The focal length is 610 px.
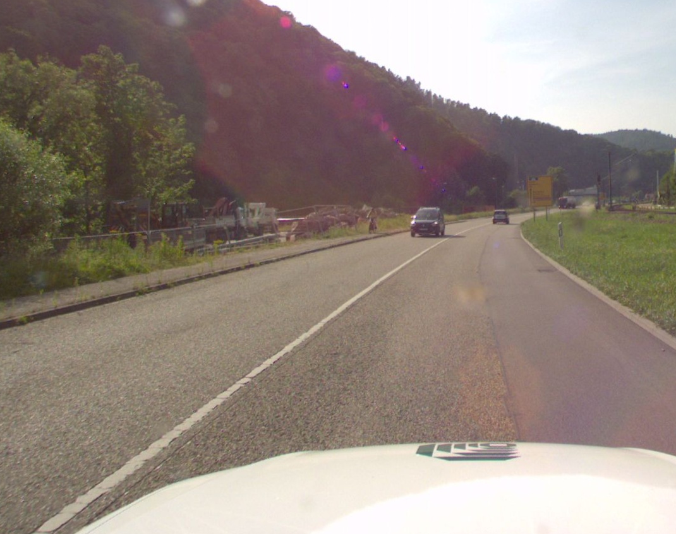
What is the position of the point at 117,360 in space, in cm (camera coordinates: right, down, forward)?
(-220, 94, 716)

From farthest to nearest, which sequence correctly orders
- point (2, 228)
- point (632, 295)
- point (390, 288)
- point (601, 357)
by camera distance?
point (2, 228) → point (390, 288) → point (632, 295) → point (601, 357)

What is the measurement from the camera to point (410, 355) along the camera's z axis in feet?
22.4

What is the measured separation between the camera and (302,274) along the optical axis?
16219 millimetres

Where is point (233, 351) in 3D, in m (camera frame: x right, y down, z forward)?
(-1.09, 0.92, 7.42)

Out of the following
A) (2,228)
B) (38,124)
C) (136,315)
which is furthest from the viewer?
(38,124)

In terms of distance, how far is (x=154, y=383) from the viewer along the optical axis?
6.21 meters

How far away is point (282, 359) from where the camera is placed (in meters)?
6.95

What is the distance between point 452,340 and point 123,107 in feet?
161

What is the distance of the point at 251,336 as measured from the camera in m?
8.36

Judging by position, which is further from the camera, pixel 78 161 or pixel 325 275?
pixel 78 161

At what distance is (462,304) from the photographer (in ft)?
34.2

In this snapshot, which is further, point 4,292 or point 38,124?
point 38,124

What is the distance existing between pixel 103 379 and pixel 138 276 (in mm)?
9636

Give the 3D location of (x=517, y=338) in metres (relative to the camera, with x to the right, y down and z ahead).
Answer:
(2.27, 0.88, 7.42)

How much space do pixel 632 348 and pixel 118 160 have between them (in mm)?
49505

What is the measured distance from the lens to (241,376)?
629 cm

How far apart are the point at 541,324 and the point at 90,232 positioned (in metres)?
12.8

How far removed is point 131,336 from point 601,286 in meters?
7.79

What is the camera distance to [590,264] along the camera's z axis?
13925 millimetres

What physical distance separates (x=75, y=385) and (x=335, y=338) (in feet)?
9.47

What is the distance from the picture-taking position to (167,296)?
12639mm

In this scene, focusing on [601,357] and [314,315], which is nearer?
[601,357]
